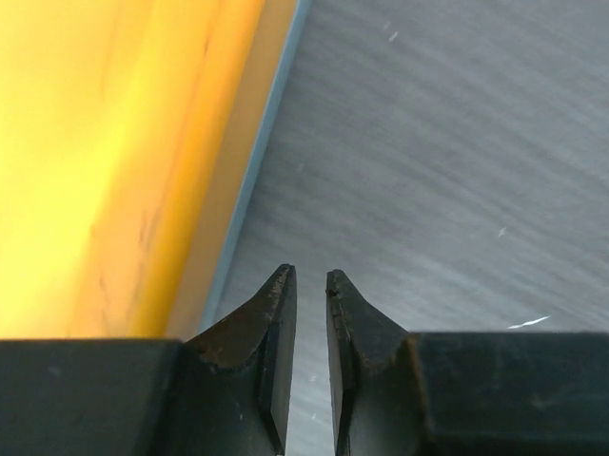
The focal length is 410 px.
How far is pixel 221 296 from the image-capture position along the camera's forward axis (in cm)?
21.9

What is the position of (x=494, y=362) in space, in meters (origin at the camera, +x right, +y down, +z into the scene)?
(0.015, 0.011, 0.032)

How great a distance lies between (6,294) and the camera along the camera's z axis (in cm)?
20.1

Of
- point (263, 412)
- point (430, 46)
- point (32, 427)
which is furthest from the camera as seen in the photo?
point (430, 46)

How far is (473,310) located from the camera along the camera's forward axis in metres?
0.229

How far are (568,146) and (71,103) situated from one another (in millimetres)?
260

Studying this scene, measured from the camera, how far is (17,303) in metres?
0.200

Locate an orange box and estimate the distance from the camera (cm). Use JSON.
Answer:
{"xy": [27, 162], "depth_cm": 20.3}

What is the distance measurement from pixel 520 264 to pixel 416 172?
0.081m

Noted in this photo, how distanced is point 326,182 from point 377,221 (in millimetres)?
34

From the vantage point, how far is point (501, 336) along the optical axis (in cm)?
3.4

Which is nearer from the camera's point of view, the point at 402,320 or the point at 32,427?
the point at 32,427

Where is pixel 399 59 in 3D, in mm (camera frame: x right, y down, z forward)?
(50, -89, 214)

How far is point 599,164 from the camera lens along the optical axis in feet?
0.743

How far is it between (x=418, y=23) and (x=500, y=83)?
5.5cm

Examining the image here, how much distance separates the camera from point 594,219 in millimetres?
229

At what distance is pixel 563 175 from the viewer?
226 millimetres

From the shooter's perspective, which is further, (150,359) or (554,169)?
(554,169)
